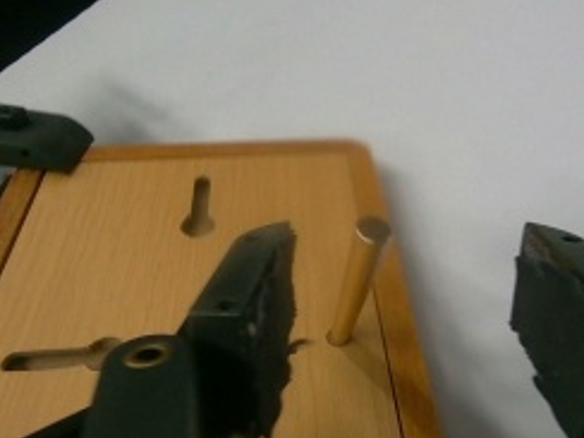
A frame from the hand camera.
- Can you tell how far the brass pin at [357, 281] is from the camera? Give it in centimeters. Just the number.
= 9.7
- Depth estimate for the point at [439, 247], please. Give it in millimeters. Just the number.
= 167
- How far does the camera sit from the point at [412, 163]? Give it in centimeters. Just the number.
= 19.9
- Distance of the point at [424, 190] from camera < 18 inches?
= yep
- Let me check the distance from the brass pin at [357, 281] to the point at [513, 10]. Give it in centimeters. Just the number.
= 19.8
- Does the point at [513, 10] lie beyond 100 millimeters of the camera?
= yep
